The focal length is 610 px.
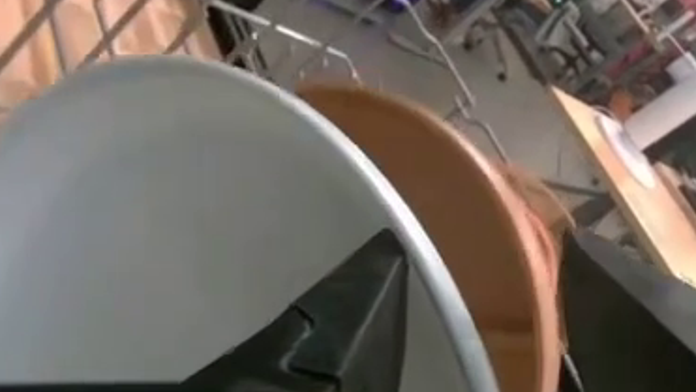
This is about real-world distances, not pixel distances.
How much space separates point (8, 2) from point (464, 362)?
16.01 inches

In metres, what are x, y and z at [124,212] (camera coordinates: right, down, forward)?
(-0.061, 0.004, 0.182)

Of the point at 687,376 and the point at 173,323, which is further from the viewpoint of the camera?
the point at 173,323

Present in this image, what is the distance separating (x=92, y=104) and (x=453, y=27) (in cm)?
340.0

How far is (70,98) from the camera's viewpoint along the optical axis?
0.567 feet

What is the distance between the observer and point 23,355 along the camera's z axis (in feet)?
0.60

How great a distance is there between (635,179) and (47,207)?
6.065 feet

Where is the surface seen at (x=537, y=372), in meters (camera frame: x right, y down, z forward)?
(0.056, 0.051, 0.176)

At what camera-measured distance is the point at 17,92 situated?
36.8 cm

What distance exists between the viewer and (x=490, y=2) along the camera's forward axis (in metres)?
3.18

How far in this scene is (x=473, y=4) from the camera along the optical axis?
324.5 cm

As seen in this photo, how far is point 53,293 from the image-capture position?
18.6 centimetres

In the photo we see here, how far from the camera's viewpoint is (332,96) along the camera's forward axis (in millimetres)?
215

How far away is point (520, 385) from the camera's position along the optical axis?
17.7cm

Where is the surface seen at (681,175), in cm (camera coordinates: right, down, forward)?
(138.4, -8.0, 235.1)

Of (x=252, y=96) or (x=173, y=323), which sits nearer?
(x=252, y=96)

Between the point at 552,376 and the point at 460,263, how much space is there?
4.3 centimetres

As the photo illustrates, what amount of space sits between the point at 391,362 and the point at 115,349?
11.2 cm

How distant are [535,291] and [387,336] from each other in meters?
0.11

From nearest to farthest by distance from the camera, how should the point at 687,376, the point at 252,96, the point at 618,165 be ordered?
1. the point at 687,376
2. the point at 252,96
3. the point at 618,165

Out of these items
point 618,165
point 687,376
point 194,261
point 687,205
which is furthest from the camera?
point 687,205

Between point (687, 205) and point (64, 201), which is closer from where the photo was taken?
point (64, 201)

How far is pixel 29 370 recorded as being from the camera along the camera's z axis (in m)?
0.18
